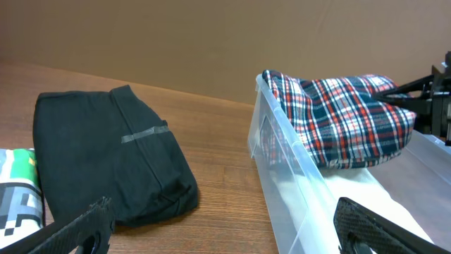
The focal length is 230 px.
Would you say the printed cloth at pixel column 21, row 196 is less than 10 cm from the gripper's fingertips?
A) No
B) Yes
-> A)
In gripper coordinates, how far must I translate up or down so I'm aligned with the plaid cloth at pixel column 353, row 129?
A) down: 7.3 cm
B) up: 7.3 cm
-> A)
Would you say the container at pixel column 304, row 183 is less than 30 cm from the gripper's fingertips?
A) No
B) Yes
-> B)
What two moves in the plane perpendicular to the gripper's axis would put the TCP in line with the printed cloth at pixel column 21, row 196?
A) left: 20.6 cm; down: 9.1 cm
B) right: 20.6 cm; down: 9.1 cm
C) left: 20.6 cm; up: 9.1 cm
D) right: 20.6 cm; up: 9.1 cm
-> A)
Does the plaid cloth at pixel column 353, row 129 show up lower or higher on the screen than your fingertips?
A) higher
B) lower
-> A)
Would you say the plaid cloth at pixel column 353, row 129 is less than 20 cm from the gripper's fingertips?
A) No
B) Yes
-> A)
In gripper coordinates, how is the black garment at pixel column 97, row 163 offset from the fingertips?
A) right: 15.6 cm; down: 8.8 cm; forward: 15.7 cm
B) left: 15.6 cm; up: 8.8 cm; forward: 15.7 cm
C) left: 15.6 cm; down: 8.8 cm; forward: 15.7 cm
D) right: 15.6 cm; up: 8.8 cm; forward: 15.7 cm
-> C)
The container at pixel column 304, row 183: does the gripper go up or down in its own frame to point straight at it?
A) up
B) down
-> B)
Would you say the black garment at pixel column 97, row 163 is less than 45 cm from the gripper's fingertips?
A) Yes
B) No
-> A)
